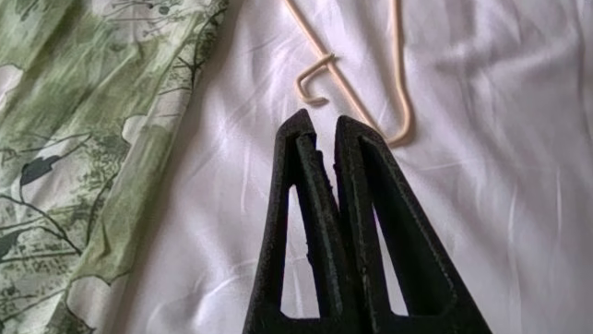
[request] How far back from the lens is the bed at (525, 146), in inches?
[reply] 13.3
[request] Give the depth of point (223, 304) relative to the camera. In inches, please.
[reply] 11.5
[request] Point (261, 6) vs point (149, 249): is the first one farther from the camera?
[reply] yes
